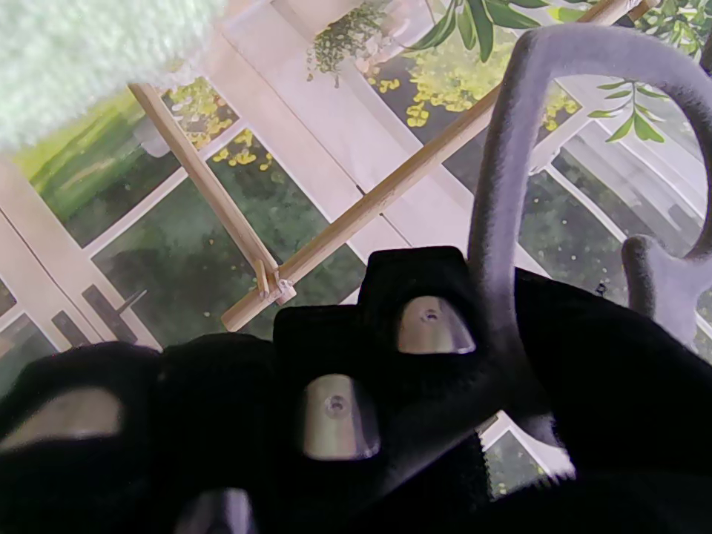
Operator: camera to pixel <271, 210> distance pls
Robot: 40.5 cm.
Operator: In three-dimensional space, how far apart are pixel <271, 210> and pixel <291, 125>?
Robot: 9.3 cm.
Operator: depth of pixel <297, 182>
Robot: 41.1 cm.
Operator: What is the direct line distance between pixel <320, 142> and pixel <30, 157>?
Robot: 30.6 cm.
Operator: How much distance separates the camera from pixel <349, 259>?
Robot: 40.6 cm.
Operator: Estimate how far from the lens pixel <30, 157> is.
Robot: 40.5 cm.
